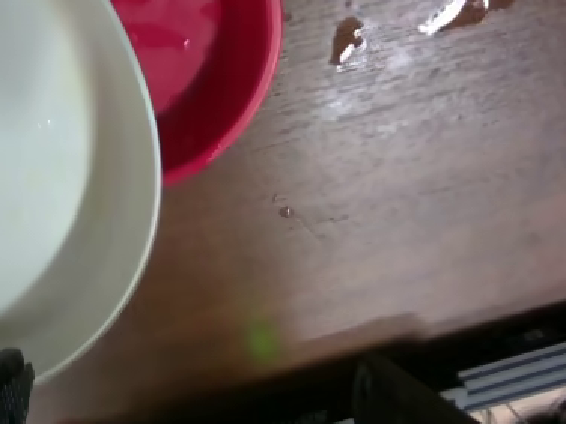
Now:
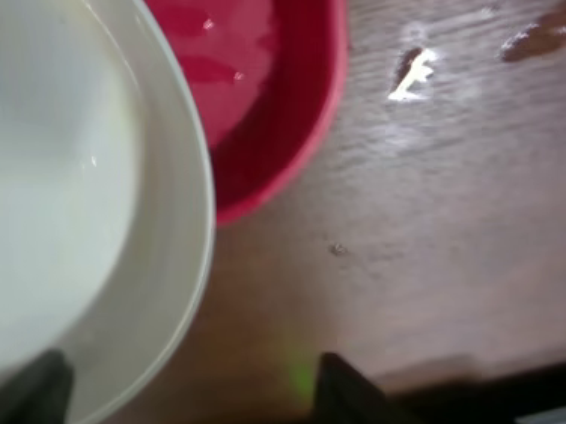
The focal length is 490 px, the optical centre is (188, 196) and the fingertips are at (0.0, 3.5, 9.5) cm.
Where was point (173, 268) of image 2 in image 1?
[125, 224]
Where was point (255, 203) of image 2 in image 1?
[204, 165]
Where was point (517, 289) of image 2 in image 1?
[453, 249]
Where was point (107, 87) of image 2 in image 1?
[59, 51]
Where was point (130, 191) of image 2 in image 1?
[83, 153]
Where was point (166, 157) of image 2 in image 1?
[117, 117]
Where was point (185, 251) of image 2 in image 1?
[136, 206]
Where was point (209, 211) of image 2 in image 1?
[157, 171]
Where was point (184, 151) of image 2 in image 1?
[133, 112]
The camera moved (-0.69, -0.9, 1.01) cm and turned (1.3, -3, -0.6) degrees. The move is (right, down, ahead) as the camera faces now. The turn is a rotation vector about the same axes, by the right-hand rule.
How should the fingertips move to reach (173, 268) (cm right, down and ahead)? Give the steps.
In image 1: (125, 224)
Lens distortion: small
Without the rotation = (125, 224) rotated by (-1.3, 3, 0.6) degrees = (151, 234)
Parallax in y = 234 - 268 = -34 px
Pixels from centre = 234 - 196 = 38 px
Depth = (focal length * move down - pixels from centre * move ahead) / parallax = (490 * (-0.9) - 38 * 1.01) / (-34) = (-441 - 38.38) / (-34) = -479.38 / (-34) = 14.1 cm
Right of the camera = (x - centre x) * depth / focal length = (173 - 188) * 14.1 / 490 = -0.4 cm
Down from the camera = (y - centre y) * depth / focal length = (268 - 196) * 14.1 / 490 = 2.1 cm
From the fingertips = (right, down, depth) - fingertips = (-0.4, 2.1, 14.1) - (0.0, 3.5, 9.5) = (-0.4, -1.4, 4.6) cm
If I closed now, would that point be between the fingertips? no
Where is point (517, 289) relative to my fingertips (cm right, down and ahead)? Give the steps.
In image 1: (453, 249)
Lens distortion: small
Without the rotation = (453, 249) rotated by (-1.3, 3, 0.6) degrees = (487, 265)
Parallax in x = 487 - 517 = -30 px
Pixels from centre = 487 - 188 = 299 px
Depth = (focal length * move right - pixels from centre * move ahead) / parallax = (490 * (-0.69) - 299 * 1.01) / (-30) = (-338.1 - 301.99) / (-30) = -640.09 / (-30) = 21.3 cm
Right of the camera: about 14.5 cm
Down from the camera: about 4.1 cm
From the fingertips = (right, down, depth) - fingertips = (14.5, 4.1, 21.3) - (0.0, 3.5, 9.5) = (14.5, 0.6, 11.8) cm
If I closed now, would that point be between the fingertips? no
